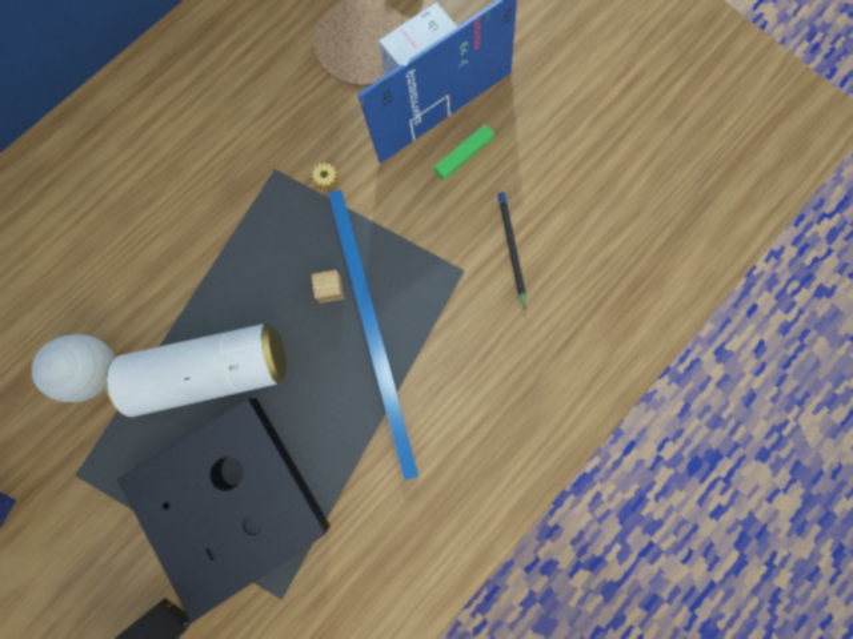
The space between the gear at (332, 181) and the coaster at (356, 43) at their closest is 9.4 cm.
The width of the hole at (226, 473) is 2.8 cm.
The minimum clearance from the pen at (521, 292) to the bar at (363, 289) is 13.6 cm.
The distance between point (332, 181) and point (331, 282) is 10.4 cm.
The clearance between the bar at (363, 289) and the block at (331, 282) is 1.0 cm.
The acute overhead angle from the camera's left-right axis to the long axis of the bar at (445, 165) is 42°.
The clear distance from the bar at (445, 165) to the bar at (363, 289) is 9.3 cm.
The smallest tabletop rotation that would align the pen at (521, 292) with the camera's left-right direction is 80°.
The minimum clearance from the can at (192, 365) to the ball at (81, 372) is 0.8 cm.
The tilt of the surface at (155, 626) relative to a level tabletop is 90°.
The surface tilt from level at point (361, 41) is 0°.
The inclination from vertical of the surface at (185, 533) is 90°.
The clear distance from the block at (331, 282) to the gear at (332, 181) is 8.8 cm.
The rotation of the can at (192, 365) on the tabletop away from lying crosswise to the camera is 13°.
